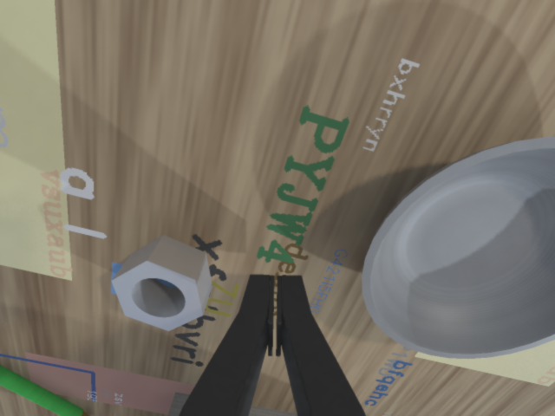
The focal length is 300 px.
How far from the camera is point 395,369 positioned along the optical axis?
15.9 centimetres

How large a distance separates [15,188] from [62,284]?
4.9cm

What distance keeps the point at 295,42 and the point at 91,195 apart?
0.092m

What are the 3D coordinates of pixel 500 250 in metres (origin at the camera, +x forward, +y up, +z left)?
(0.117, -0.017, -0.087)

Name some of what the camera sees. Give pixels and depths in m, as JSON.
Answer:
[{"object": "nut", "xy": [159, 295], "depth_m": 0.130}, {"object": "bowl", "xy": [470, 256], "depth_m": 0.118}]

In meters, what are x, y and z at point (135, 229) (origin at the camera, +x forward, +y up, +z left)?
(0.122, -0.009, 0.058)

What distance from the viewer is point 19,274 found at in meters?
0.135

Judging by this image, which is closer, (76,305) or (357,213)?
(357,213)

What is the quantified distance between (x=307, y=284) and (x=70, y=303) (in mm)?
113

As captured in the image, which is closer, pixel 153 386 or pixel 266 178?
pixel 266 178

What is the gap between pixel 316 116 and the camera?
0.098m

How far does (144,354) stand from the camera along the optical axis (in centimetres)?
16.0

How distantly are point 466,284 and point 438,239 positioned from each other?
0.092 ft

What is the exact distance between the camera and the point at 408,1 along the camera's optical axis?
0.272 ft

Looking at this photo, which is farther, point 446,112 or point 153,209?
point 153,209

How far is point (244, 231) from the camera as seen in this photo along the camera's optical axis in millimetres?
121

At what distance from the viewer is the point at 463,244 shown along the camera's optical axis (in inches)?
4.56

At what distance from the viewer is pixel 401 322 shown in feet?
0.390
